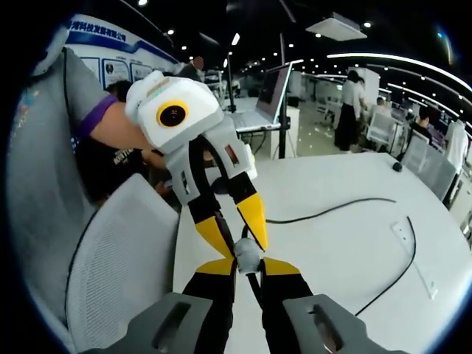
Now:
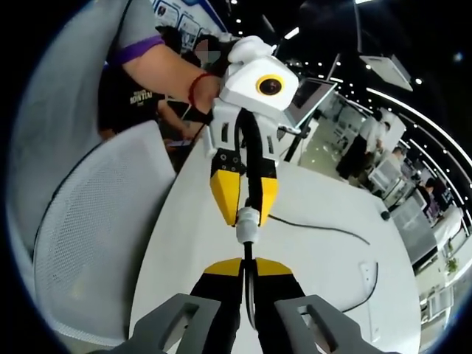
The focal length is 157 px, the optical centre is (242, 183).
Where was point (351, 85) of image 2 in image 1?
[312, 60]
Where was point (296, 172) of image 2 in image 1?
[294, 166]
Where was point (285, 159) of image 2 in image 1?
[280, 157]
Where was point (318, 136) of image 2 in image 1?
[304, 121]
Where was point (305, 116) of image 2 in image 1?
[278, 108]
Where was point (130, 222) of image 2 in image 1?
[150, 273]
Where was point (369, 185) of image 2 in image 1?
[371, 145]
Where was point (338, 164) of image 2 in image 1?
[335, 139]
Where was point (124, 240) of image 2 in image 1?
[149, 291]
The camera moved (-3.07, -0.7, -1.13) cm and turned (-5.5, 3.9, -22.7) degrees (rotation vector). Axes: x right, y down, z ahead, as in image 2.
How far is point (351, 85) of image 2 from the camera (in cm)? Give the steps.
Match in image 1: (312, 60)
Lens distortion: too large to triangulate
Depth ~ 358.6 cm
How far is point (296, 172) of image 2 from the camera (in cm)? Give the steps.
Match in image 1: (294, 166)
Lens distortion: small
Without the rotation = (294, 166) rotated by (5.5, -3.9, 22.7) degrees = (288, 171)
Disparity in x = 288 - 296 = -8 px, too small to triangulate
Depth ~ 60.0 cm
